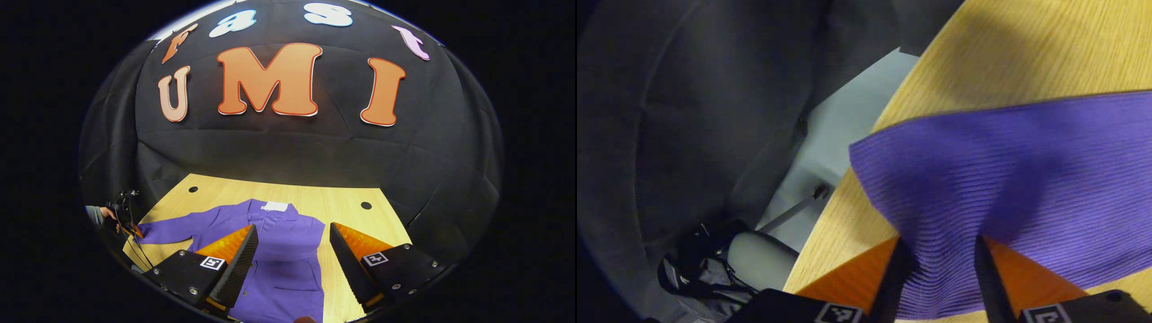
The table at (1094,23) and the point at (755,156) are 770 mm apart.
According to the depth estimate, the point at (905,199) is 135 mm from the camera.
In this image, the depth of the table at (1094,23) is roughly 94 mm.
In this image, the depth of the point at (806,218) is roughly 1033 mm.
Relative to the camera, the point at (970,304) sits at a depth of 124 mm.
